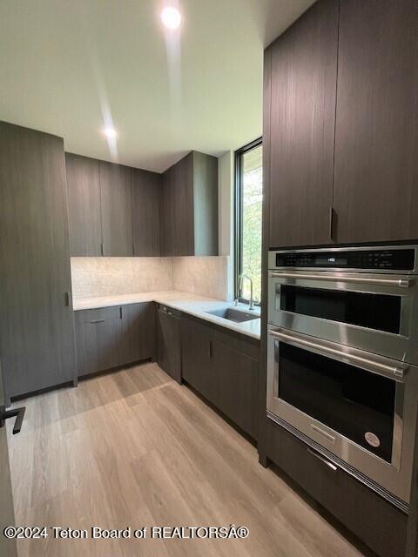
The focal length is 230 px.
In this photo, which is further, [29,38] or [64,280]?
[64,280]

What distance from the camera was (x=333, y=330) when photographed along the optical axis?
112cm

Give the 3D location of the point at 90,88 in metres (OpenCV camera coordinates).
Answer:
(-0.84, -1.34, 1.63)

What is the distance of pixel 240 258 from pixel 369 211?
72.1 inches

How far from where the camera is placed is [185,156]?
2.77 meters

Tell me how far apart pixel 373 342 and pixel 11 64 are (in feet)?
8.34

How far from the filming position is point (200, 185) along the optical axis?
2.71 m

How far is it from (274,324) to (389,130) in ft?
3.42

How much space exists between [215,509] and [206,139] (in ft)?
9.68

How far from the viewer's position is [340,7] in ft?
3.34

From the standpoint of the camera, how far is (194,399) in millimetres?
2346

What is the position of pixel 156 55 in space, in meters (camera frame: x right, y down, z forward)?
(-0.32, -1.34, 1.38)

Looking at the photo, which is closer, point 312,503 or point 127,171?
point 312,503

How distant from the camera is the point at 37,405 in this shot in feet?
7.47

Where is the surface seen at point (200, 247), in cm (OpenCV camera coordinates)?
(-10, -37, 275)

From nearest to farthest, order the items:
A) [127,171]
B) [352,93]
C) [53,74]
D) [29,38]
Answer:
[352,93], [29,38], [53,74], [127,171]

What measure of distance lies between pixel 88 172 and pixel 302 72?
2.52 m

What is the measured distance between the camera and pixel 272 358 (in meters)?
1.44

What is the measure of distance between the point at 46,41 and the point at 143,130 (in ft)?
3.07

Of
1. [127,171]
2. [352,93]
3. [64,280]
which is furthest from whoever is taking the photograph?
[127,171]

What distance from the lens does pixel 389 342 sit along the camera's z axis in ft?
3.08

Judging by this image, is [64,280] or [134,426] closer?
[134,426]

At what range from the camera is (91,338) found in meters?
2.69
